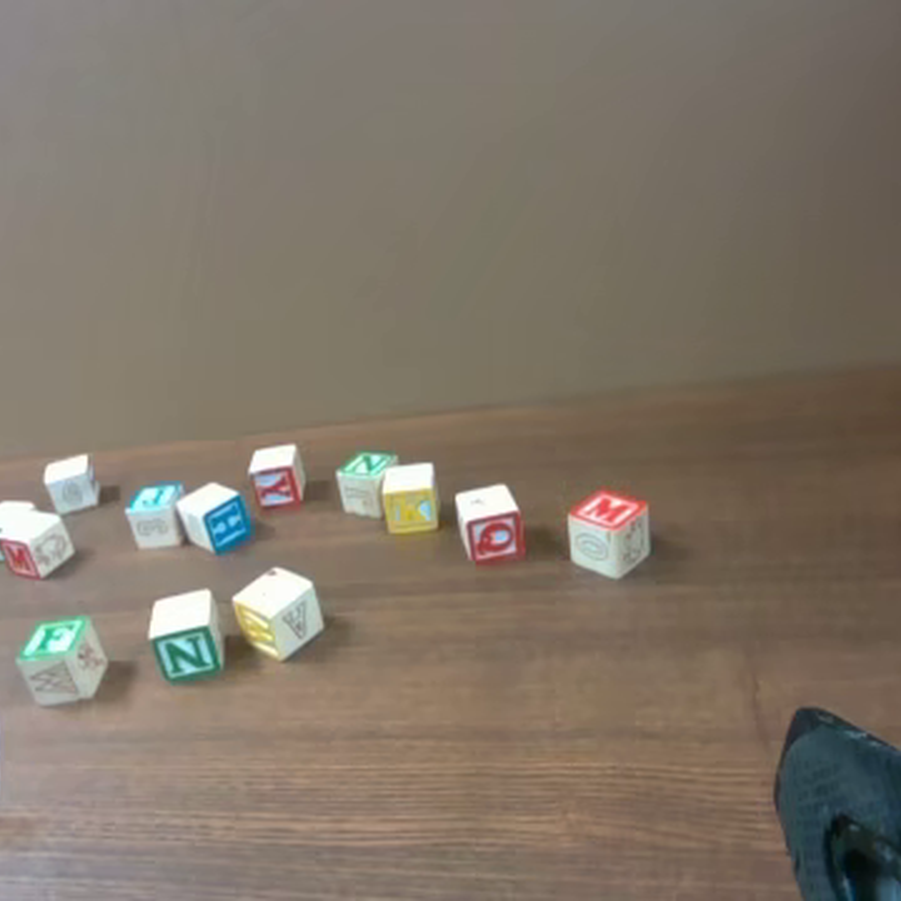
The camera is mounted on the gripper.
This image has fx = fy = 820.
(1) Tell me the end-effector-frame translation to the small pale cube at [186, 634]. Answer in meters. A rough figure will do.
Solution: left: 0.10, down: 0.17, forward: 0.24
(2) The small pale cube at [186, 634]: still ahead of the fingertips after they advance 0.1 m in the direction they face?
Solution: yes
